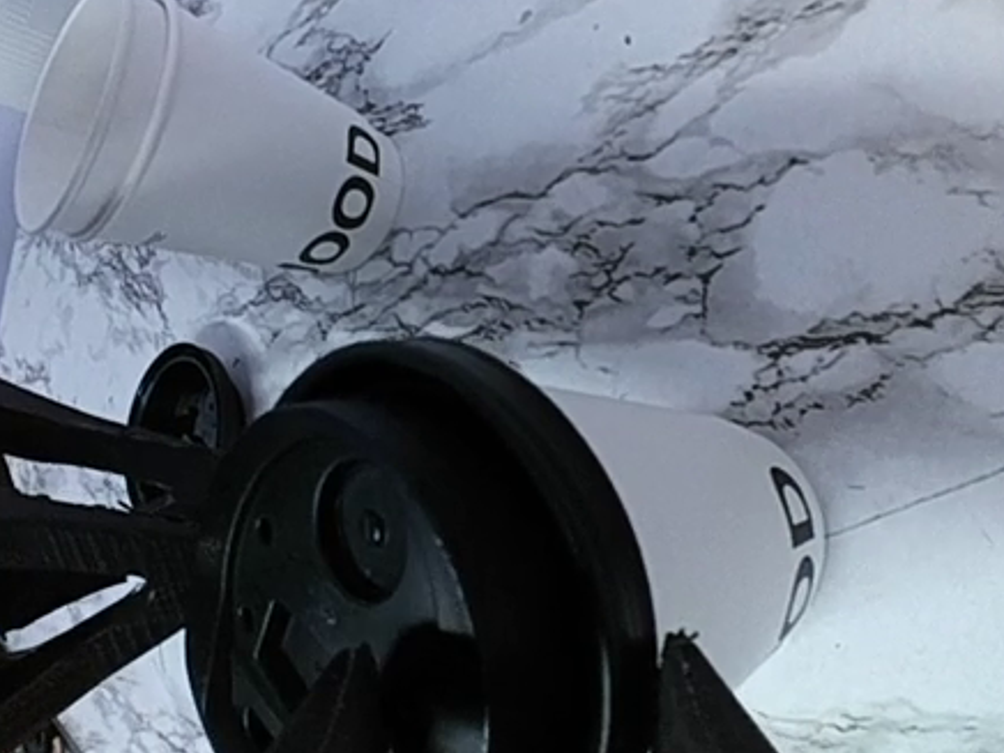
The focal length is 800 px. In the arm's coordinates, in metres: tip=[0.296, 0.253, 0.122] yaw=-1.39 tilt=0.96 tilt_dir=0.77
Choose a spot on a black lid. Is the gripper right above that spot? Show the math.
Black lid: pixel (417, 512)
Where the gripper would land: (517, 683)
Error right in the image ≈ -0.004 m
Error up in the image ≈ 0.022 m
Image right, in the arm's axes = (cos(yaw), sin(yaw)) = (cos(-1.39), sin(-1.39)) = (0.180, -0.984)
Image up, in the arm's axes = (-sin(yaw), cos(yaw)) = (0.984, 0.180)
Move = error right × image right + error up × image up = -0.004 × (0.180, -0.984) + 0.022 × (0.984, 0.180) = (0.021, 0.008) m
Goal = tip + move = (0.296, 0.253) + (0.021, 0.008) = (0.317, 0.261) m
Length of the move = √(0.021² + 0.008²) = 0.022 m
Lined up (within 0.02 m)? 0.022 ≥ 0.02, so no
